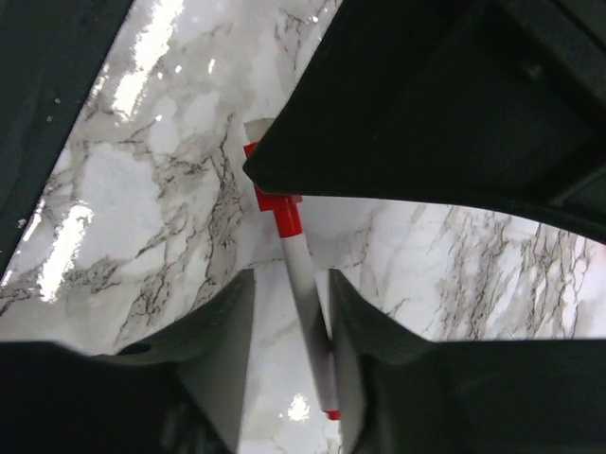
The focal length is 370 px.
real distance pixel (370, 267) to pixel (477, 316) ... 88 mm
real distance pixel (344, 226) to pixel (546, 326) ... 176 mm
real distance pixel (347, 200) to pixel (147, 145) ... 108 mm
pixel (477, 316) camera distance ... 244 mm
camera-to-pixel (347, 200) distance ... 210 mm
